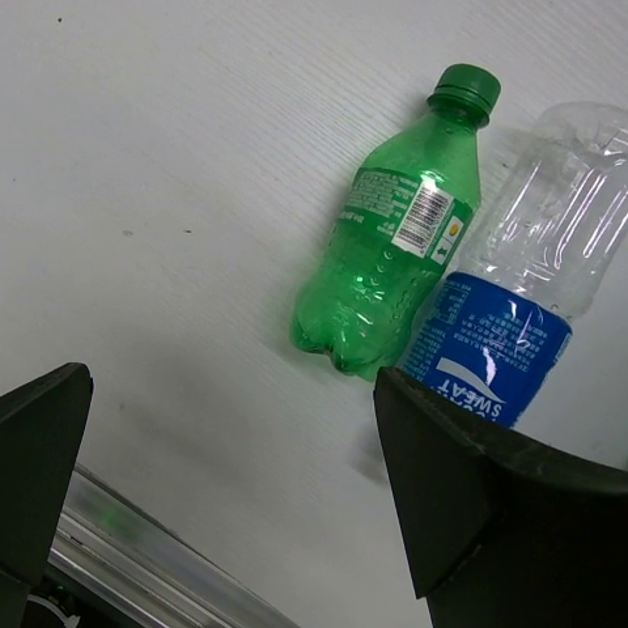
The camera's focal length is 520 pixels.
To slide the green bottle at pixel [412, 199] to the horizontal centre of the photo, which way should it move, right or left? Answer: left
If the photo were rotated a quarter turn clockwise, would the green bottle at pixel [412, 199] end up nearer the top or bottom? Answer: bottom
